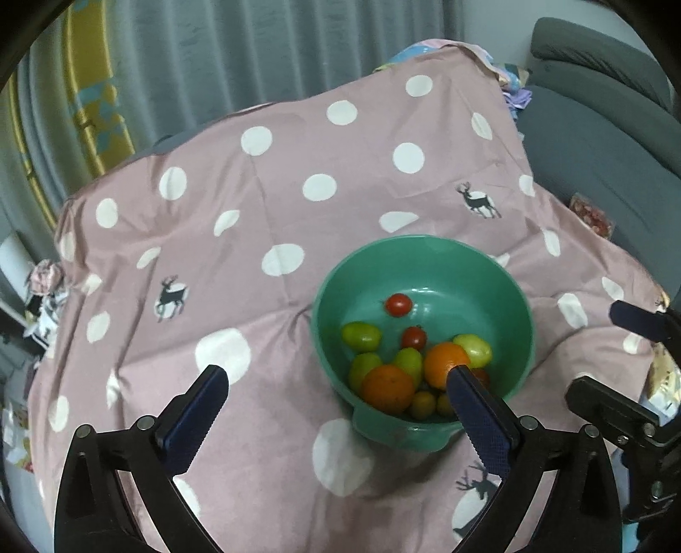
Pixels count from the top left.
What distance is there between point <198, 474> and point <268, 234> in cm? 37.8 centimetres
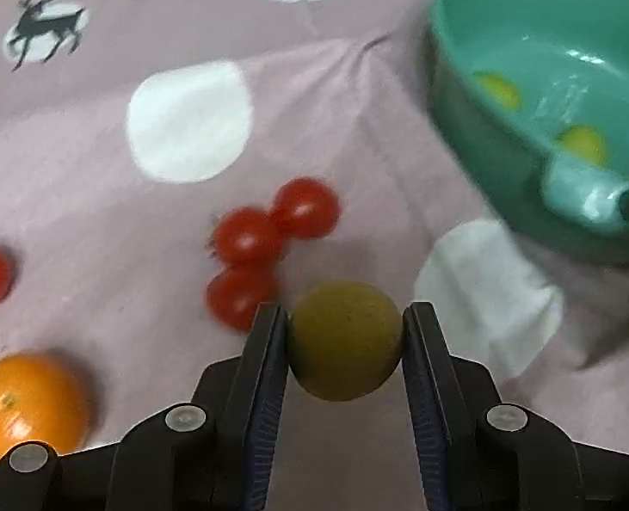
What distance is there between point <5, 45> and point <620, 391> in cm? 42.3 centimetres
